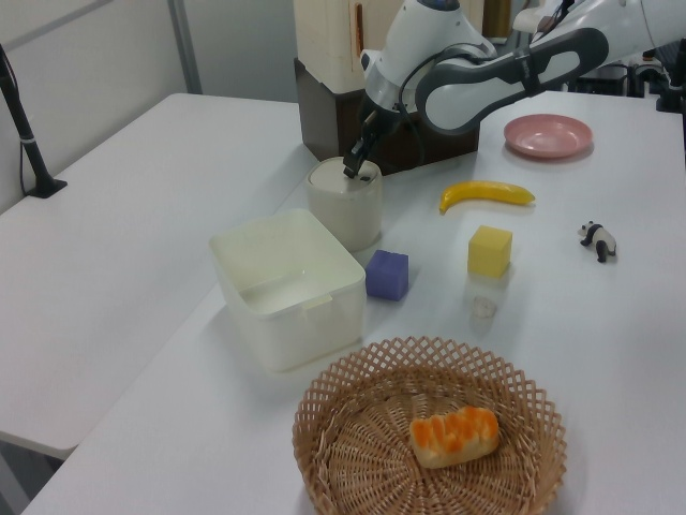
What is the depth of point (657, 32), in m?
0.821
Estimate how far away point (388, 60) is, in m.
0.991
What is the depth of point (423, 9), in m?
0.919
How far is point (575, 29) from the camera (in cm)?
82.7
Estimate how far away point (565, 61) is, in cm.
83.9
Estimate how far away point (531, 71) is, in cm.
85.4
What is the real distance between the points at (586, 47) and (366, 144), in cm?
38.9
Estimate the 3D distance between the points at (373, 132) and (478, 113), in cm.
22.4
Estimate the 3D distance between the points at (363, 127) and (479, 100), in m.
0.245
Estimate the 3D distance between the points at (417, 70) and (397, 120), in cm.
10.7
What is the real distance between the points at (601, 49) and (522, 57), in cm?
9.7
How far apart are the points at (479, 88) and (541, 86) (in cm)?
8.1
